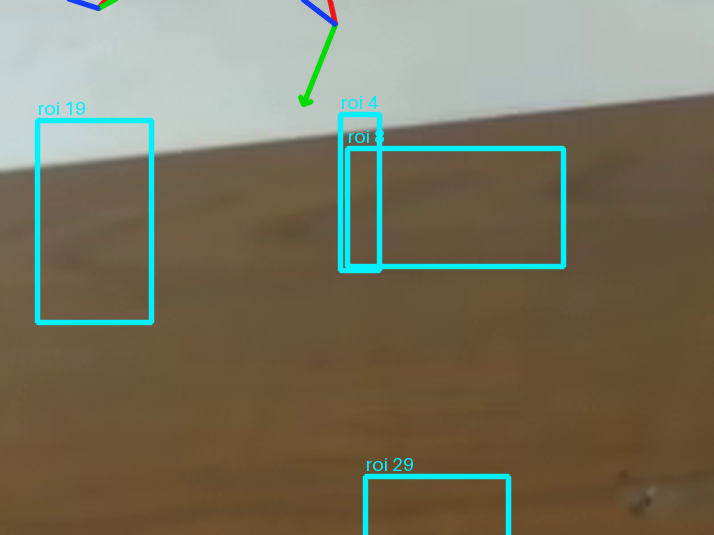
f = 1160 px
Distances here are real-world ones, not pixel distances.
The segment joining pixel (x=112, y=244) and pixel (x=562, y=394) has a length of 0.257 meters.
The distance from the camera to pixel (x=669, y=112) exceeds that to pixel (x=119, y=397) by 0.132 meters.
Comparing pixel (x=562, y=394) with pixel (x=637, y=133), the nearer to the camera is pixel (x=562, y=394).
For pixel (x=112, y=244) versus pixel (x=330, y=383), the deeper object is pixel (x=112, y=244).
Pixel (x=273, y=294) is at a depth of 0.501 meters.
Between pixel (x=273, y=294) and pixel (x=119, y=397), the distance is 0.081 meters.
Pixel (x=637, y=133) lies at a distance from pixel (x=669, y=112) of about 0.028 meters.
